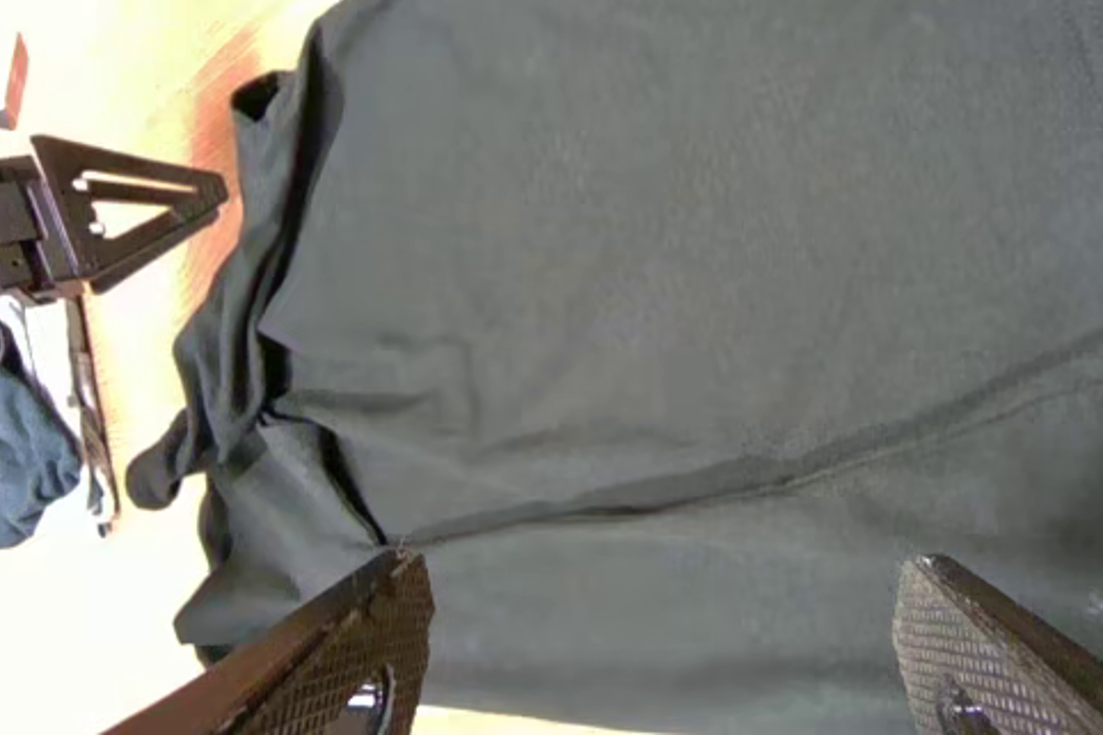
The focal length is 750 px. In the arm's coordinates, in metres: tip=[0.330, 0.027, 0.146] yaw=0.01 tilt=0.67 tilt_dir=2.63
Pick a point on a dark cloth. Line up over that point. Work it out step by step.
Dark cloth: at (731, 301)
Spot straight below the gripper: (959, 389)
Offset right in the picture ≈ -0.080 m
Offset up in the picture ≈ 0.022 m
Picture right, in the arm's axes = (cos(yaw), sin(yaw)) = (cos(0.01), sin(0.01)) = (1.000, 0.010)
Picture up, in the arm's axes = (-sin(yaw), cos(yaw)) = (-0.010, 1.000)
Move = offset right × picture right + offset up × picture up = -0.080 × (1.000, 0.010) + 0.022 × (-0.010, 1.000) = (-0.080, 0.021) m
Target = tip + move = (0.330, 0.027) + (-0.080, 0.021) = (0.250, 0.048) m
Length of the move = √((-0.080)² + 0.021²) = 0.083 m
Already lined up (within 0.02 m)? 0.083 ≥ 0.02, so no
